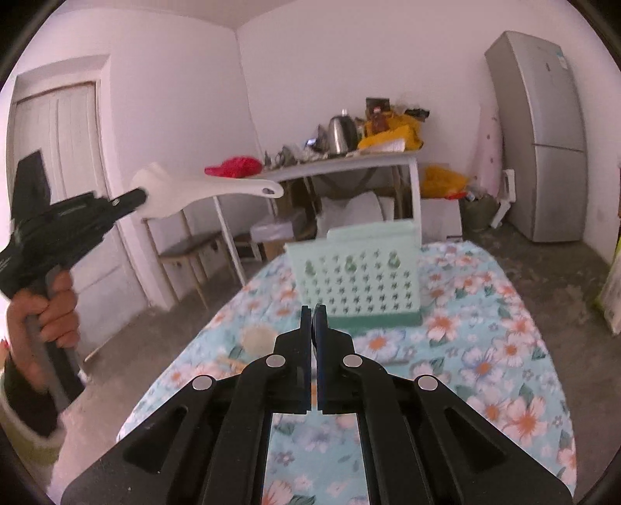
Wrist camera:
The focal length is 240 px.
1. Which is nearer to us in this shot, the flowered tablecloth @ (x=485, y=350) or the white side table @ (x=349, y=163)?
flowered tablecloth
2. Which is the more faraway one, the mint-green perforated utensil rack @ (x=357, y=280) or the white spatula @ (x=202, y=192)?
mint-green perforated utensil rack
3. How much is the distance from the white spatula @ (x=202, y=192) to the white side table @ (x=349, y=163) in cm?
81.2
